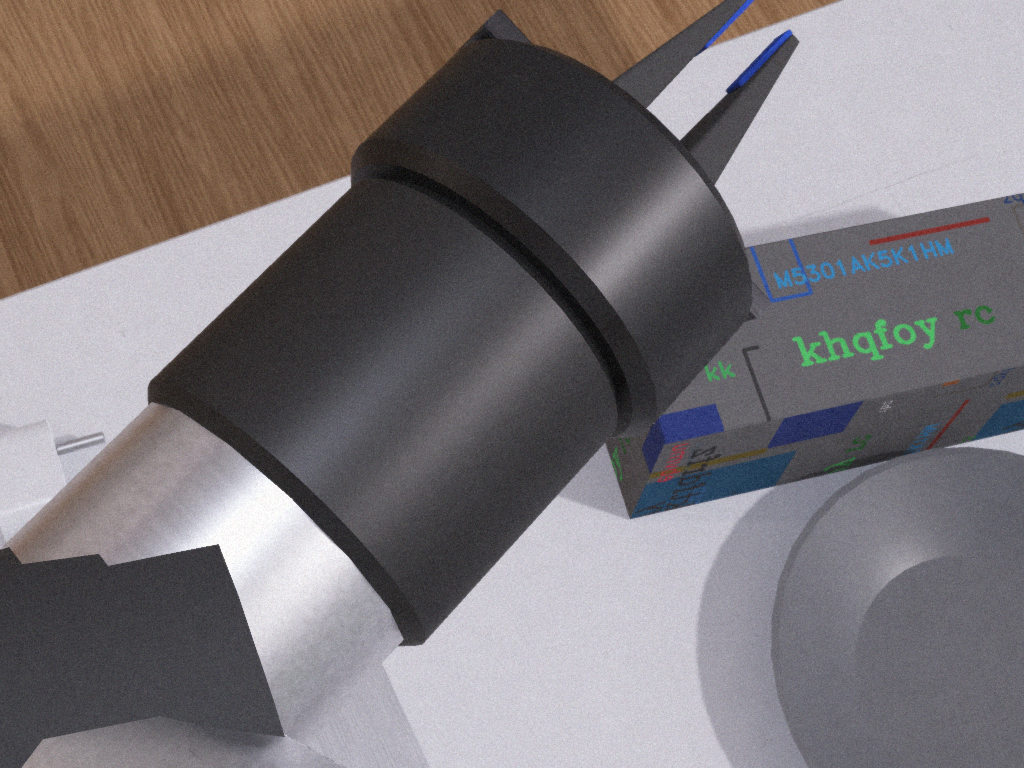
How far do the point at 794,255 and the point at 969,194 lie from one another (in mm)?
147

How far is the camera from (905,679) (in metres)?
0.643

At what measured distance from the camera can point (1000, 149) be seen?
756 mm

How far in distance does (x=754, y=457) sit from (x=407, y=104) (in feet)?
1.031

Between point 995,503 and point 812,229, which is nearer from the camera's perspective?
point 995,503

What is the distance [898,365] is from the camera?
0.620 metres

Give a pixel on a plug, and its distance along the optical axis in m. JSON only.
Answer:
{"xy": [32, 471], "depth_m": 0.621}

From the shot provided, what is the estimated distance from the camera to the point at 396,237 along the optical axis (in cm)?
33.0

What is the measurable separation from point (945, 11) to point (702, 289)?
494 millimetres

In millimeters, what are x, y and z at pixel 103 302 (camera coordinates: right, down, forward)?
(-159, -32, 680)

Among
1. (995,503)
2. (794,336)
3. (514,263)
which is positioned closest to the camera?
(514,263)

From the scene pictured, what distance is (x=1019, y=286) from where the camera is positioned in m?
0.640

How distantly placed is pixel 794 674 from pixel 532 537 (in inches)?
4.31

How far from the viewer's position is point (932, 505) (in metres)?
0.664

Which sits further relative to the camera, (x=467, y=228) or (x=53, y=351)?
(x=53, y=351)

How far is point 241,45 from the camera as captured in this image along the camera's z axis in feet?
5.638

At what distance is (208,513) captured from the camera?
12.18 inches

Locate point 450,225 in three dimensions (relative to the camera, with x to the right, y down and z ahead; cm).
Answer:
(-1.2, -3.0, 32.9)
